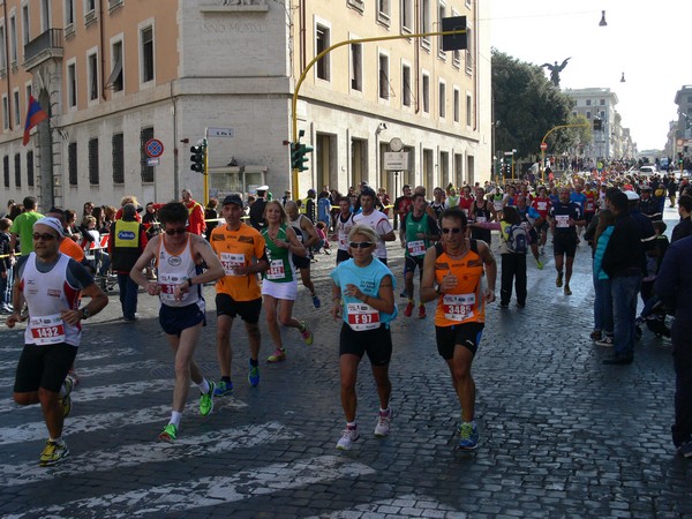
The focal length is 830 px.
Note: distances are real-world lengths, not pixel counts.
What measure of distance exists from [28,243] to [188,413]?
6333 millimetres

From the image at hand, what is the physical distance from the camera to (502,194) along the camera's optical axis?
91.6 feet

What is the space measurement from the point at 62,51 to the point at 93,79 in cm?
379

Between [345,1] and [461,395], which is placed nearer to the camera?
[461,395]

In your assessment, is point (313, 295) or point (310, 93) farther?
point (310, 93)

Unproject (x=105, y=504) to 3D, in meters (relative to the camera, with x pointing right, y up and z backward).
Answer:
(-1.38, -1.40, -4.76)

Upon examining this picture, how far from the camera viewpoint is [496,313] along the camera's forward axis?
12.2 m

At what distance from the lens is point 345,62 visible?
31812mm

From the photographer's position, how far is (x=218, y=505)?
15.4 ft

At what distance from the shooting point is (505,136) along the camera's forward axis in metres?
66.4

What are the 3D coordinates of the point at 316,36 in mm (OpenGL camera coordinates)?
(-1051, 7979, -29750)

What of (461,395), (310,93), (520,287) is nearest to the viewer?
(461,395)

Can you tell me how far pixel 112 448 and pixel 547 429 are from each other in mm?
3168

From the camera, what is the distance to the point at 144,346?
9.94 m

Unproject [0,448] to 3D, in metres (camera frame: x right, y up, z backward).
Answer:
(-2.46, -1.34, -5.92)

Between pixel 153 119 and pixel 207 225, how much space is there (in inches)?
429

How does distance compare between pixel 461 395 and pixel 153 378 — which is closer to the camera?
pixel 461 395

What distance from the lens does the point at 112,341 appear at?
1034 cm

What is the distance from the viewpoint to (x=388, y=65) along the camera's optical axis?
36062 mm

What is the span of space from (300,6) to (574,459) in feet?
82.5

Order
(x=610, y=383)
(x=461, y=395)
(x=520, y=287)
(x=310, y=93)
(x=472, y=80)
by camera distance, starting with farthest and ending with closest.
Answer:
1. (x=472, y=80)
2. (x=310, y=93)
3. (x=520, y=287)
4. (x=610, y=383)
5. (x=461, y=395)

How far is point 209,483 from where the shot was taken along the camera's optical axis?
5066mm

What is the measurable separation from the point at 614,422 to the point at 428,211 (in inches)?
250
